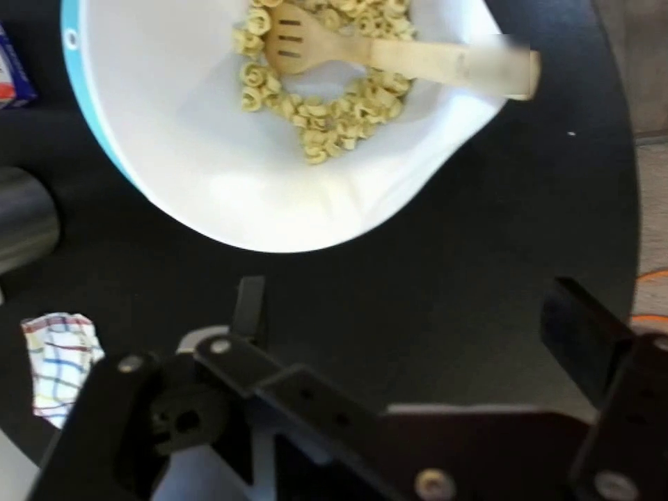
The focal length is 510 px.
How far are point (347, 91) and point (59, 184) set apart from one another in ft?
1.34

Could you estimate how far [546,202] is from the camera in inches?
17.91

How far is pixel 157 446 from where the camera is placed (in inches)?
4.39

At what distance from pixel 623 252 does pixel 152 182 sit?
1.314 feet

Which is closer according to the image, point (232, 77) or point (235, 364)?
point (235, 364)

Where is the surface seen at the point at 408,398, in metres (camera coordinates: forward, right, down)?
(0.567, 0.082, 0.164)

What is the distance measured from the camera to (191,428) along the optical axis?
0.12 m

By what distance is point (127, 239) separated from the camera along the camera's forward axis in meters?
0.63

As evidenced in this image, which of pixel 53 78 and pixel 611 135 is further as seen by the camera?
pixel 53 78

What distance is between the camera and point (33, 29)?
58.5 centimetres

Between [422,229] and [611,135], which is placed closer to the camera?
[611,135]

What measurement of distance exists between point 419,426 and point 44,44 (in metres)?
0.67

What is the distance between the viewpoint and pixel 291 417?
0.09 m

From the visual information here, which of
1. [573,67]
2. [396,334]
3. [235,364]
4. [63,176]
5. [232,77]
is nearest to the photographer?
[235,364]

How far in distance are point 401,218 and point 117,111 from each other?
27.2cm

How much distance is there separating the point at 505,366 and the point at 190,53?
0.42 meters

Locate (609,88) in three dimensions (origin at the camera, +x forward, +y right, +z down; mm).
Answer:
(413, 217, -128)

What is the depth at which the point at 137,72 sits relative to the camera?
0.42m

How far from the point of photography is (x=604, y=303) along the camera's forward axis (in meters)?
0.47

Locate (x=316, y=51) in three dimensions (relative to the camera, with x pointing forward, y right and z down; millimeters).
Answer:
(447, -16, -174)

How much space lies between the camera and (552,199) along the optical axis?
1.484ft

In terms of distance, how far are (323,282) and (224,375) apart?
0.45 metres

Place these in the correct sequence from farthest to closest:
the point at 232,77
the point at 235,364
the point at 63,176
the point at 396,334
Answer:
the point at 63,176
the point at 396,334
the point at 232,77
the point at 235,364
